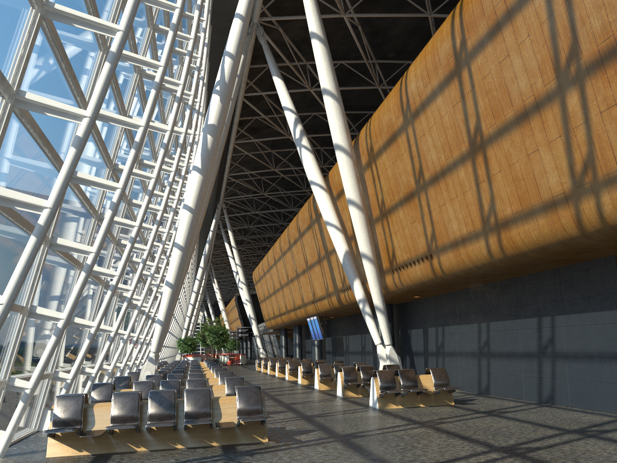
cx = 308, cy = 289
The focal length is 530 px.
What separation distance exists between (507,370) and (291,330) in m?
32.9

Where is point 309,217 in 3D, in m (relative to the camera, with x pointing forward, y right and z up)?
(23.73, 0.04, 3.18)

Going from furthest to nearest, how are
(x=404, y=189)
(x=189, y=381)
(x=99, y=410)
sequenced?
1. (x=404, y=189)
2. (x=189, y=381)
3. (x=99, y=410)

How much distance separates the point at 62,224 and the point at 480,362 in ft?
37.0

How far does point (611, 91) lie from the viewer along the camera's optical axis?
291 inches

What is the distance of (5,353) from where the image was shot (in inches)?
307

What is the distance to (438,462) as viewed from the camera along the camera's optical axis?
6567 mm

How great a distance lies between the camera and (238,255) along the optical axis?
157 ft

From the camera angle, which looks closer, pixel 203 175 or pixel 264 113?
pixel 203 175

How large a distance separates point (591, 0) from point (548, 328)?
23.0ft

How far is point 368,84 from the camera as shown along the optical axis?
110 feet

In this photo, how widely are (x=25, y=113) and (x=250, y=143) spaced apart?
3546cm

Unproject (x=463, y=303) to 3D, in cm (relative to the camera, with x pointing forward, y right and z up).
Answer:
(1593, 463, -43)

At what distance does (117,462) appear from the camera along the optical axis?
723cm

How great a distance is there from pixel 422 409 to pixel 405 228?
17.2ft

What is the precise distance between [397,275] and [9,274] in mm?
11129

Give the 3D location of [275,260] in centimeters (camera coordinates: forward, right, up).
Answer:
(3398, -214, 182)

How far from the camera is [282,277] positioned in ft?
108

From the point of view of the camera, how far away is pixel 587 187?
27.0ft

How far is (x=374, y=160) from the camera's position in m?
15.5

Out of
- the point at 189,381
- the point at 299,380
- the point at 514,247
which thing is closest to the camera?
the point at 514,247

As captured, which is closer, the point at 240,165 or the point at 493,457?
the point at 493,457

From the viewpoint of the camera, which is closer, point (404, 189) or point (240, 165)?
point (404, 189)
